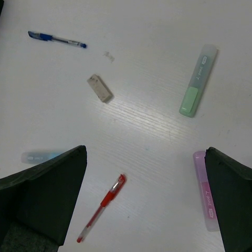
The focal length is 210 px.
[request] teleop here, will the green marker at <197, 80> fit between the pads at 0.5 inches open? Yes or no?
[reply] No
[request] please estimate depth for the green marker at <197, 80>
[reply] The green marker at <197, 80> sits about 32.1 centimetres away.
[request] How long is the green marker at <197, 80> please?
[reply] I'd say 12.1 centimetres.
